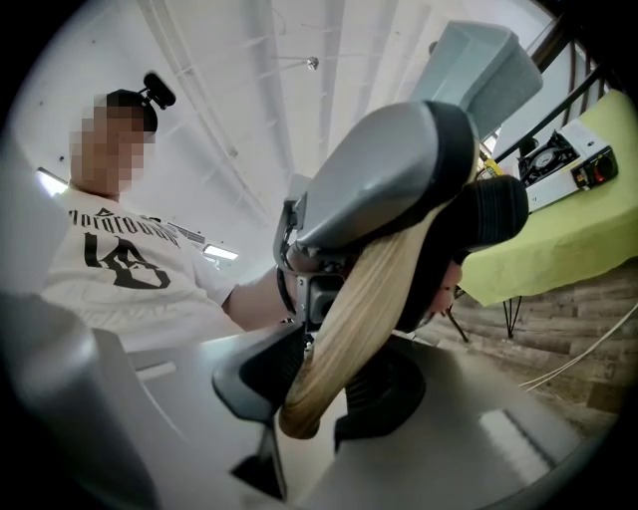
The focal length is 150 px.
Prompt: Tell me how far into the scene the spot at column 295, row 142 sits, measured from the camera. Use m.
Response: roughly 3.33 metres

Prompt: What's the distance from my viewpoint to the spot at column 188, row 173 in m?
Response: roughly 1.73 metres

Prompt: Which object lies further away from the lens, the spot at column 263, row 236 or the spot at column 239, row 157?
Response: the spot at column 263, row 236

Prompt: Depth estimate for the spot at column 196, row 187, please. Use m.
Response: roughly 2.03 metres

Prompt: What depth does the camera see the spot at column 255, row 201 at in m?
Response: roughly 3.57 metres

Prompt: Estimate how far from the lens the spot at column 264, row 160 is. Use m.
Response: roughly 2.90 metres

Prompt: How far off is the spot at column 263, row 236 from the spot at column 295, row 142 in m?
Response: roughly 3.12 metres

